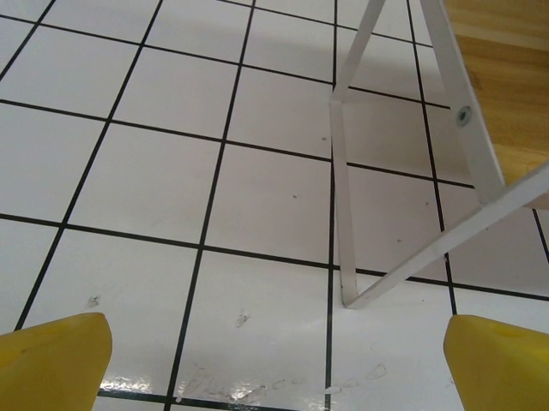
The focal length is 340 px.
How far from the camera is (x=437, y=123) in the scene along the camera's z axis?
35.4cm

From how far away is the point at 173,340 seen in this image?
220mm

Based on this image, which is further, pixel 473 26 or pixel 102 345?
pixel 473 26

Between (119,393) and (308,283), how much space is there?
14.0cm

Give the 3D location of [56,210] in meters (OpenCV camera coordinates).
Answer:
(-0.159, 0.002, 0.247)

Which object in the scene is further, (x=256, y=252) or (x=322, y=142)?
(x=322, y=142)

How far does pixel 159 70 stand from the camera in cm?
32.5

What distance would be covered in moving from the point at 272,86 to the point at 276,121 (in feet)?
0.146

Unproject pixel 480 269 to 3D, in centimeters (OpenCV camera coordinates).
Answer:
(17.4, 5.2, 28.2)

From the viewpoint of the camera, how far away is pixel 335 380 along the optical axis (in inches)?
8.86

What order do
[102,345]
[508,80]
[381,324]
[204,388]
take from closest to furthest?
[102,345] → [508,80] → [204,388] → [381,324]

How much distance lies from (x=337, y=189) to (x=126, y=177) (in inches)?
6.84

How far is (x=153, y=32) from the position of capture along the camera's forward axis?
13.67 inches

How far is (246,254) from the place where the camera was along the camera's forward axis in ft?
0.837

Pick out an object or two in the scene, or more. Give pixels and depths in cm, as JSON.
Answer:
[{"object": "shelf", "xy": [343, 215], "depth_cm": 28.3}]

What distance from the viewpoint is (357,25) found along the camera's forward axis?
0.409 meters

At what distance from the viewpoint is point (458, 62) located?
0.455 feet

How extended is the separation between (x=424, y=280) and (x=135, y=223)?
22.8cm
